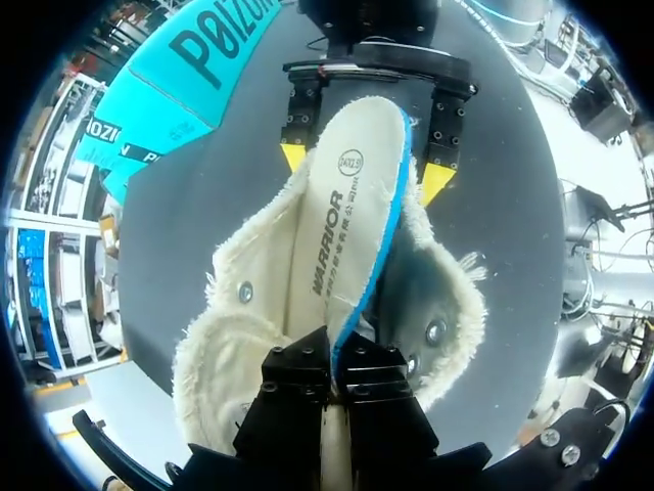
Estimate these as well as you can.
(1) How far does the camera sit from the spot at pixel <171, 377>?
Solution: 21.5cm.
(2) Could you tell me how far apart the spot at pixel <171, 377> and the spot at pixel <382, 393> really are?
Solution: 33.6cm.
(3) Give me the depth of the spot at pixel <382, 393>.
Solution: 6.3cm.
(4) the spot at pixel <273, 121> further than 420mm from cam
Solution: No.
